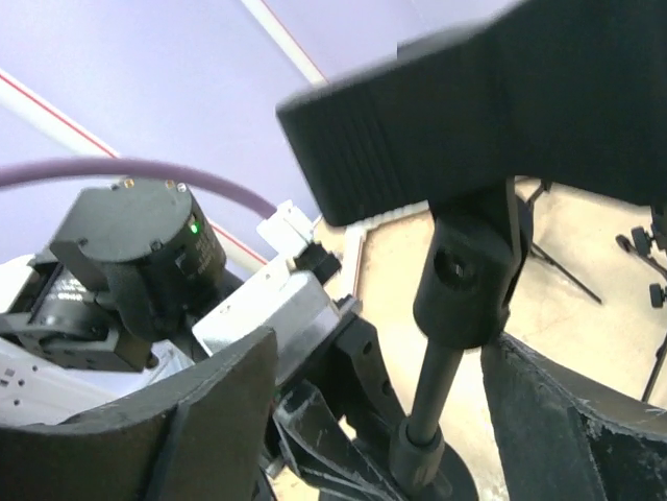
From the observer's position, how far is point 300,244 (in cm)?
18.5

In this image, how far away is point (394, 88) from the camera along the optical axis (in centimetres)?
8.1

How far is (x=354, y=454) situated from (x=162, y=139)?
650 millimetres

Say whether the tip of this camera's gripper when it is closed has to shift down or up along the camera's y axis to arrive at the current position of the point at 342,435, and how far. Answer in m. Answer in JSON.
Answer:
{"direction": "down", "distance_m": 0.064}

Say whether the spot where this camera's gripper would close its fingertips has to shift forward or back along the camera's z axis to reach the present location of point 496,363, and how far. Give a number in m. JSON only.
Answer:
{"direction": "back", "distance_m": 0.025}

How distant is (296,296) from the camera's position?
172mm

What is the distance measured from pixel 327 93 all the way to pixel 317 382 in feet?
0.552

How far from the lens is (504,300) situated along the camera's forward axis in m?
0.106

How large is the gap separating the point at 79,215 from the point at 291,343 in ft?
0.422

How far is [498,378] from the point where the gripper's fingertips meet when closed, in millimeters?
42

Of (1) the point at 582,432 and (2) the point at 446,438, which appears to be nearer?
(1) the point at 582,432

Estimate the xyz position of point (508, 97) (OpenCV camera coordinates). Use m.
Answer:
(0.030, -0.026, 0.074)

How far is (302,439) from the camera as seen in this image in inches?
8.25

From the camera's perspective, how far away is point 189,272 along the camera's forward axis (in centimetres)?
23.0

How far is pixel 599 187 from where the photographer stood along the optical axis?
0.070 meters

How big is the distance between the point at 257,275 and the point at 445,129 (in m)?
0.121

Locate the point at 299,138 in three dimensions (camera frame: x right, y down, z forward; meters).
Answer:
(-0.006, -0.022, 0.089)

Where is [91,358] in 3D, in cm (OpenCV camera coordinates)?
(-14.3, 6.4, 28.4)

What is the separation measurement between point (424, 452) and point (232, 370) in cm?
11.7

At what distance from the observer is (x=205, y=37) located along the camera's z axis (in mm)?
711

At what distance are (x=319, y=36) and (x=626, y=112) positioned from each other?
2.627 ft

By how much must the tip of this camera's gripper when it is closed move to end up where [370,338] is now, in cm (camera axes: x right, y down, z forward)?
(0.4, 1.6, 8.0)

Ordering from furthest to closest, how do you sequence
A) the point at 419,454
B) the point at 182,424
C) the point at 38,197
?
the point at 38,197 → the point at 419,454 → the point at 182,424

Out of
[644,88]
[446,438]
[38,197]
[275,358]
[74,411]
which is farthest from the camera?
[38,197]

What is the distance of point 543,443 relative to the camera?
0.085 meters

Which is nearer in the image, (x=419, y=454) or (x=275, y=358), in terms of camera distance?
(x=275, y=358)

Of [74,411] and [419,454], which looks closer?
[419,454]
